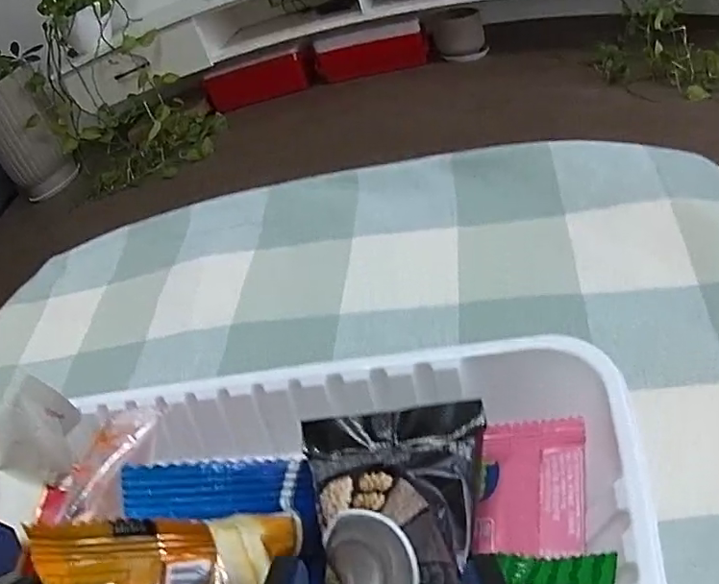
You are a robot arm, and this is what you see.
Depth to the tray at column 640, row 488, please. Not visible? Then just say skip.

Somewhere near 141 mm.

